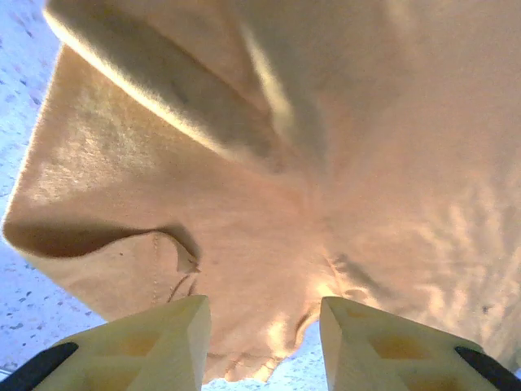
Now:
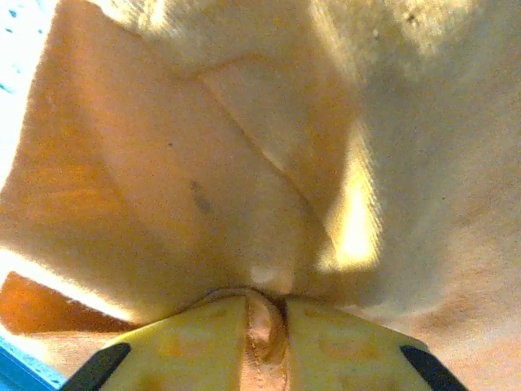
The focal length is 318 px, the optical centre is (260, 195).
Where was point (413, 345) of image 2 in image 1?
on the gripper
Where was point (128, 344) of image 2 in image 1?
on the gripper
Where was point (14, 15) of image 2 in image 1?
out of view
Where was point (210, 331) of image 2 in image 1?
on the gripper
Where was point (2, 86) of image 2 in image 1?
out of view
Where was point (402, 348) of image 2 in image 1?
on the gripper
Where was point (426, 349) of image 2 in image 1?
on the gripper
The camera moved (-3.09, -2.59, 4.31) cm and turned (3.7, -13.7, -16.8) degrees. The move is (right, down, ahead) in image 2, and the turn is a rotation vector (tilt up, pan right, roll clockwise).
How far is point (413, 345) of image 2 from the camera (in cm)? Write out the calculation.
Match in image 1: it moves with the camera, so can't triangulate
Depth: about 6.4 cm
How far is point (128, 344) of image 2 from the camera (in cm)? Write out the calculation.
Match in image 1: it moves with the camera, so can't triangulate
Depth: about 6.4 cm
